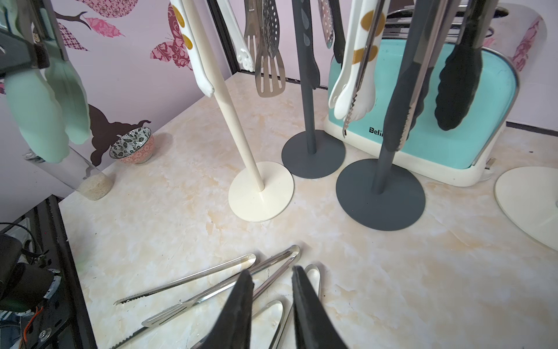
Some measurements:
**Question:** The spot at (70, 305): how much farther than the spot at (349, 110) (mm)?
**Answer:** Approx. 135mm.

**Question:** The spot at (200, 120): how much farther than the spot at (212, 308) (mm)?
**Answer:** Approx. 347mm.

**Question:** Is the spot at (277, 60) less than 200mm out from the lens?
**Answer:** No.

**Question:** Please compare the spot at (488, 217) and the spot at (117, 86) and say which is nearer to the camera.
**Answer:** The spot at (488, 217).

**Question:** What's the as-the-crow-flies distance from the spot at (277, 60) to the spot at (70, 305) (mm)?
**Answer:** Approx. 506mm.

